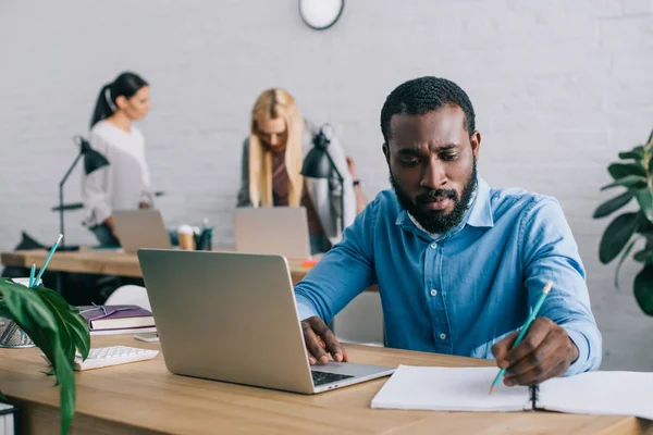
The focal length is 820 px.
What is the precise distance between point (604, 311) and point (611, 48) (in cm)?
118

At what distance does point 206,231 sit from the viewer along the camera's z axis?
3.61 metres

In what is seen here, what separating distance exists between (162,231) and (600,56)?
212cm

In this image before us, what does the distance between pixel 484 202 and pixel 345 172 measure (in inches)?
82.7

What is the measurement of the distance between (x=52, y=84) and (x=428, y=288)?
493 centimetres

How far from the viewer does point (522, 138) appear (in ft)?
12.8

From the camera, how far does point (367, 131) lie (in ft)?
14.8

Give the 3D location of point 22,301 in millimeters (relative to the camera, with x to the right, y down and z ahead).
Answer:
(-400, 111, 1075)

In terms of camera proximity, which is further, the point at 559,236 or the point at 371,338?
the point at 371,338

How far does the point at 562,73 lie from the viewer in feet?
12.4

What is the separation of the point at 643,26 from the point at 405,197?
8.04ft

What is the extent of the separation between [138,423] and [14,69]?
5.72 meters

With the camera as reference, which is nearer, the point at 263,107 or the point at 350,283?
the point at 350,283

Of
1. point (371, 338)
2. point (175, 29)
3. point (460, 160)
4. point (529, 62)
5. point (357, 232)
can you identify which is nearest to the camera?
point (460, 160)

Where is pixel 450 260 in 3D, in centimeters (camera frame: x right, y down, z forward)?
(24, 8, 161)

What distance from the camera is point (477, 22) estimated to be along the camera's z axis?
4047mm

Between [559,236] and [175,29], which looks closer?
[559,236]

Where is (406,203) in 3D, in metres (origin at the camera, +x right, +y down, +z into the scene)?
(0.16, -0.03, 1.60)

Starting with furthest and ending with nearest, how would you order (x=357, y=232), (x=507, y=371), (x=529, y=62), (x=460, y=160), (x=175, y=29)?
(x=175, y=29), (x=529, y=62), (x=357, y=232), (x=460, y=160), (x=507, y=371)

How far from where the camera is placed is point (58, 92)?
588 cm

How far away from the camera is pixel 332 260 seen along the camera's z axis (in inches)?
69.6

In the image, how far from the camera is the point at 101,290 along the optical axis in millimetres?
4262

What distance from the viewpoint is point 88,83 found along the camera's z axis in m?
5.71
